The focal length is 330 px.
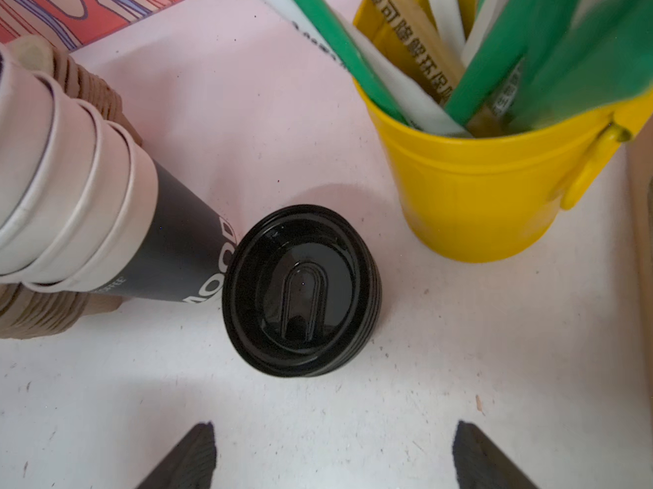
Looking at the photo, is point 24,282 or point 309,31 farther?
point 24,282

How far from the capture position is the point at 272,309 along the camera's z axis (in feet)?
0.660

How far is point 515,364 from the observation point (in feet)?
0.573

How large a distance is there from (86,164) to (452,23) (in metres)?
0.170

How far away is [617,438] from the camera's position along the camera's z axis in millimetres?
150

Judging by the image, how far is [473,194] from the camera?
12.6cm

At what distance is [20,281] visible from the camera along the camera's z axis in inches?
6.21

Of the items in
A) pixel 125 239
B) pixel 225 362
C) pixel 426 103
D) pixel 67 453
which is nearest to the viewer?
pixel 426 103

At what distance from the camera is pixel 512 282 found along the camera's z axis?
0.616ft

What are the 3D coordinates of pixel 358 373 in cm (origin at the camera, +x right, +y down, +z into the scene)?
(2.0, 7.5, 20.4)

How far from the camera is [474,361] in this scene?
7.19 inches

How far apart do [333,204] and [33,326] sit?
23.0 centimetres

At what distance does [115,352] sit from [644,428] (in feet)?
1.160

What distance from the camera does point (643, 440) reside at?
14.7 centimetres

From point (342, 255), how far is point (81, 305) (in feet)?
0.671

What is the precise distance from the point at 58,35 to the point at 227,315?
1.841ft

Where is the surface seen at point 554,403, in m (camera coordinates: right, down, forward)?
(0.116, 0.075, 0.163)

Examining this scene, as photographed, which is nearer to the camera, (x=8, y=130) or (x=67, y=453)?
(x=8, y=130)

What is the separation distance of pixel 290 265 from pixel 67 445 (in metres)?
0.244

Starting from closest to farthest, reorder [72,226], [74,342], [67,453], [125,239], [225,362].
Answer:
[72,226]
[125,239]
[225,362]
[67,453]
[74,342]

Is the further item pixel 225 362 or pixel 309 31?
pixel 225 362

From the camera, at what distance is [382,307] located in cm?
21.1

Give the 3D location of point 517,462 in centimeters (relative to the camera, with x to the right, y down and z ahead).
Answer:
(9.6, 10.3, 16.2)
